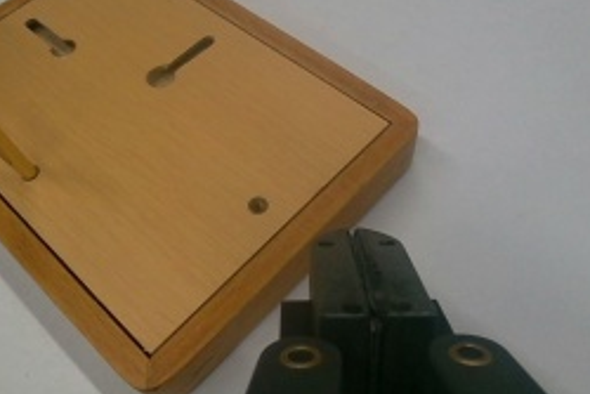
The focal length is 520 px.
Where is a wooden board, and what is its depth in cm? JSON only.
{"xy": [204, 166], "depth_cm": 16.7}
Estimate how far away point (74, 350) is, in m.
0.164
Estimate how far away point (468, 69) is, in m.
0.205
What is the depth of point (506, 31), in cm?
21.3
